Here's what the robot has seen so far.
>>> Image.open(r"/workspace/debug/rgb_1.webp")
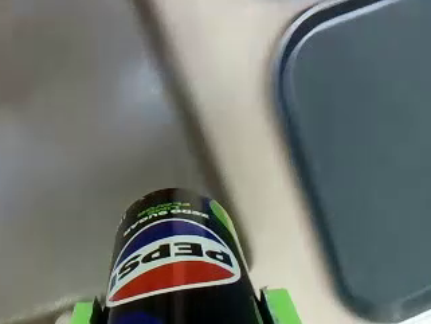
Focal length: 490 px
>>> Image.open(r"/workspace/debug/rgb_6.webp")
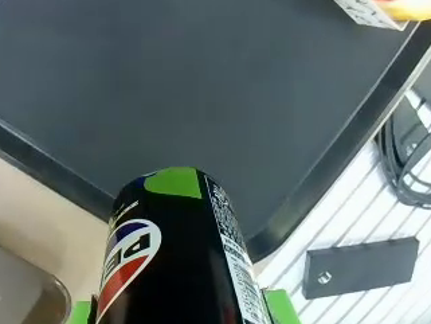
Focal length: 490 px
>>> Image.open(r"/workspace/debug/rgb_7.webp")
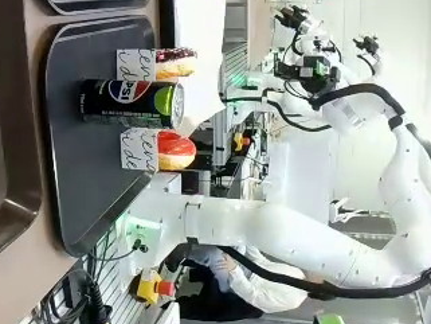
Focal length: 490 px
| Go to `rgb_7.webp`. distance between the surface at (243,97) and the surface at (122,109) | 2.281 m |
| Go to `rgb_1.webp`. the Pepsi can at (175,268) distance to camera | 0.135 m |
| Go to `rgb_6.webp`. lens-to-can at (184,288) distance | 0.116 m |
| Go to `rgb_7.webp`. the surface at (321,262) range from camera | 1.008 m |
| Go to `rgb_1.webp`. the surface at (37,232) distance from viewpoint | 0.373 m |
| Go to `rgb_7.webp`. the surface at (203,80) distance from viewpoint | 0.972 m |
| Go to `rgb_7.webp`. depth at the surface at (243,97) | 2.757 m |
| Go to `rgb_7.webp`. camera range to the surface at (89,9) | 0.531 m |
